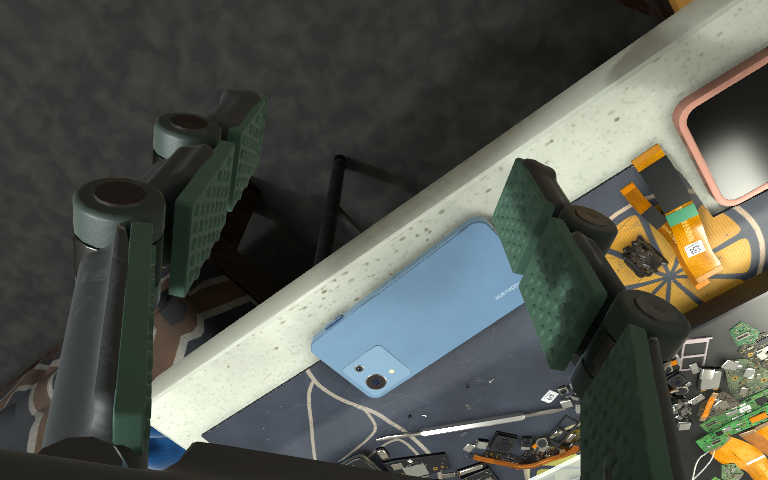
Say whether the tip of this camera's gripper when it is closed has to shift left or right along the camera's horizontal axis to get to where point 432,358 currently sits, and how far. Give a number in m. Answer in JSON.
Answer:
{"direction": "right", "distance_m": 0.036}

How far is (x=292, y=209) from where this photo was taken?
1.207 meters

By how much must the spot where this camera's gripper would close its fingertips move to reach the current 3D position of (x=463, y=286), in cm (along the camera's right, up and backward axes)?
(5.5, -4.9, -22.3)

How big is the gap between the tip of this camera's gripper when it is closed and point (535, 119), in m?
0.225

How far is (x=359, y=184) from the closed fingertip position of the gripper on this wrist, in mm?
1014

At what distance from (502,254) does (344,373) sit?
0.507 ft

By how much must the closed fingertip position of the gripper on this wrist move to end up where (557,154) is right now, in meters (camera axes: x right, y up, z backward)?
(0.108, 0.037, -0.185)

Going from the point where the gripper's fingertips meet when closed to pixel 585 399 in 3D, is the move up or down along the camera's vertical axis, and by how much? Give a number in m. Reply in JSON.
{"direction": "down", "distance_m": 0.051}

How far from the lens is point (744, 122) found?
33.3cm

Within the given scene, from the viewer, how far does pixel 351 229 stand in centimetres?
99.3

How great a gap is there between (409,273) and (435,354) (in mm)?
77

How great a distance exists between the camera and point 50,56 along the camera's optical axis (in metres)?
1.044

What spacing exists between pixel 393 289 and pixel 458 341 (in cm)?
6.8

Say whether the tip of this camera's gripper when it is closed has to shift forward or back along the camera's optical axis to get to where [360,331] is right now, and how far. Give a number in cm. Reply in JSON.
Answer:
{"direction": "forward", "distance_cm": 24.4}

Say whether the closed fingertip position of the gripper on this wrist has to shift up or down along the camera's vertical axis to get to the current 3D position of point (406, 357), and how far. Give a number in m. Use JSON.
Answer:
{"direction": "down", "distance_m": 0.105}

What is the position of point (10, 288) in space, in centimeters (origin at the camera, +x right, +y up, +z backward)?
(-87.1, -11.3, -131.3)

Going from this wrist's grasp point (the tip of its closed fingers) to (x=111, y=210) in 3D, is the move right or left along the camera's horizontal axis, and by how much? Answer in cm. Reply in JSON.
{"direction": "left", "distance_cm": 4.9}

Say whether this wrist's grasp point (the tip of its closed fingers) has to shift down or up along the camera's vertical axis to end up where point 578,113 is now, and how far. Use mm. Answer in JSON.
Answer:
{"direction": "up", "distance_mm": 60}

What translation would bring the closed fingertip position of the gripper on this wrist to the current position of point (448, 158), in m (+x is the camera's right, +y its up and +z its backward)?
(0.131, 0.150, -0.978)

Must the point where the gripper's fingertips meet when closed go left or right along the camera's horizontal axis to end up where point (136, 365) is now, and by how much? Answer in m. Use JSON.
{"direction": "left", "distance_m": 0.033}
